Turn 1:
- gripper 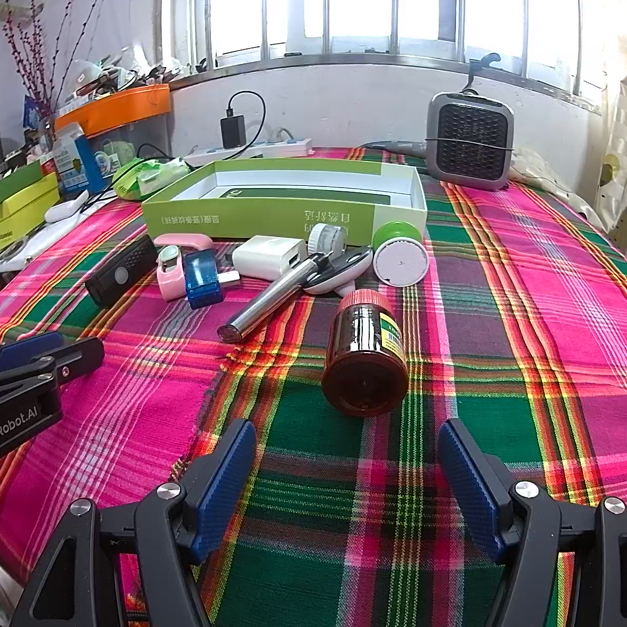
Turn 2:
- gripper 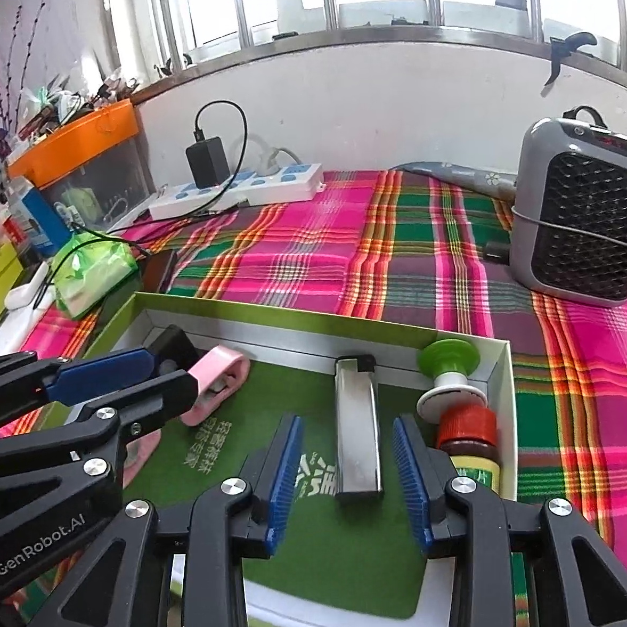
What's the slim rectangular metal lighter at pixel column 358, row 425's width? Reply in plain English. About 20 millimeters across.
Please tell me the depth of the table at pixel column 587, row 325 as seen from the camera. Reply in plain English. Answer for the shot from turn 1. Its depth is about 173 millimeters.
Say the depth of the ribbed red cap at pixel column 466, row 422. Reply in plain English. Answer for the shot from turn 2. Looks like 127 millimeters.
